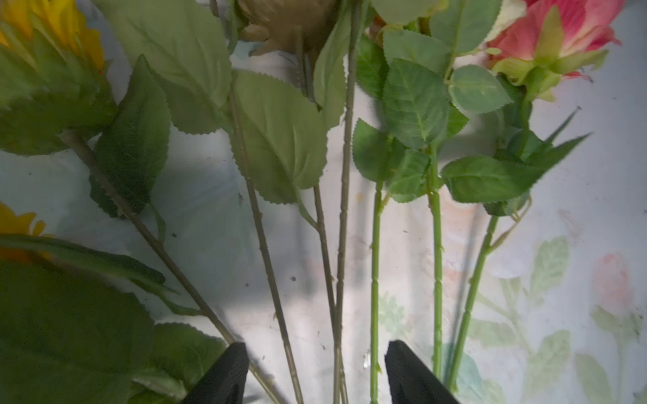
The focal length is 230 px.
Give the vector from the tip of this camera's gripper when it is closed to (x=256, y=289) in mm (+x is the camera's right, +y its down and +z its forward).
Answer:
(-38, -6, 51)

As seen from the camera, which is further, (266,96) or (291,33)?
(291,33)

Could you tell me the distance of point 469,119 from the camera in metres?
0.183

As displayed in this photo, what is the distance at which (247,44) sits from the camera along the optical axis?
0.529 feet

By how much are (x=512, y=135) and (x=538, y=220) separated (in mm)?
69

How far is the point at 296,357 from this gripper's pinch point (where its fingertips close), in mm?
62

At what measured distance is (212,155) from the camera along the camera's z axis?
0.150 metres

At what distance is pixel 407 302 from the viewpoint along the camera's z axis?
0.160 m

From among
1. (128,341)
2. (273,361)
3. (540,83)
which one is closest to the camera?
(128,341)

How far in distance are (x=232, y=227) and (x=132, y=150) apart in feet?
0.234

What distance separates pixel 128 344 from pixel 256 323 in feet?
0.212

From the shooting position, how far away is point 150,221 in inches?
5.52

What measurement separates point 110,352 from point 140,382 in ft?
0.098

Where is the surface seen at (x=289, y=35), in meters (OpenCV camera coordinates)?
(-0.018, -0.110, 0.147)

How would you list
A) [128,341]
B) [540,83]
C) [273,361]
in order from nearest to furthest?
1. [128,341]
2. [273,361]
3. [540,83]

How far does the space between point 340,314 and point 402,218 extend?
7.7cm

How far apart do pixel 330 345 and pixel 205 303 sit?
84 millimetres

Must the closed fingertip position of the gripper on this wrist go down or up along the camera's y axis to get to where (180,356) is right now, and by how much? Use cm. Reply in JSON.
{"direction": "down", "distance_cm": 2.7}

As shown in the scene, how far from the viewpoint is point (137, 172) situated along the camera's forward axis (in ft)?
0.443

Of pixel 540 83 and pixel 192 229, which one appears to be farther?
pixel 540 83

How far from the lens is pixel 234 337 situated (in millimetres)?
141

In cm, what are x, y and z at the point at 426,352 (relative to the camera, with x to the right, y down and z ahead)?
(7.7, 8.9, 15.9)

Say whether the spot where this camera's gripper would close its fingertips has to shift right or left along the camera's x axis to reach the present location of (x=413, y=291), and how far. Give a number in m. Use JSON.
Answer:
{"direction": "right", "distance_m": 0.069}

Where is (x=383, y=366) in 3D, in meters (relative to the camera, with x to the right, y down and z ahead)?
(0.046, 0.095, 0.153)

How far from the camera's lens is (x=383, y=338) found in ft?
0.509

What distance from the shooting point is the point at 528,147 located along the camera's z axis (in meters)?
0.156
